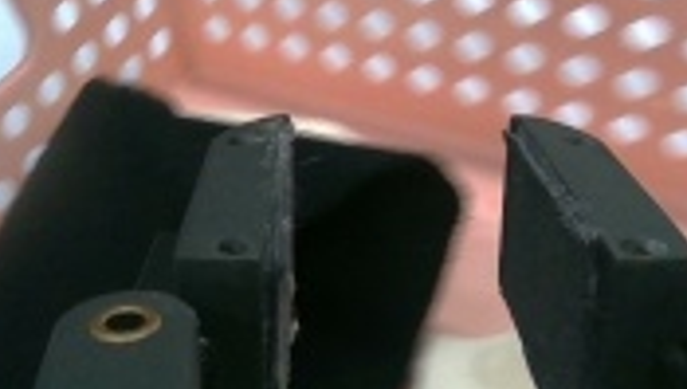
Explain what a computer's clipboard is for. A clipboard temporarily holds copied or cut data so that it can be pasted elsewhere.
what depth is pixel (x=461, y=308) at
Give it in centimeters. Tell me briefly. About 22.5 cm.
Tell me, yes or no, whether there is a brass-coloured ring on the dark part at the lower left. Yes, a brass-coloured ring surrounds a hole in the dark part at the lower left.
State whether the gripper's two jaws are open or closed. Open, with a gap between
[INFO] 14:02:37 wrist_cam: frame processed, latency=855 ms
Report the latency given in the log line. 855 ms
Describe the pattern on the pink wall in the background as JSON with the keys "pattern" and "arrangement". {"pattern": "round holes", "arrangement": "rows"}
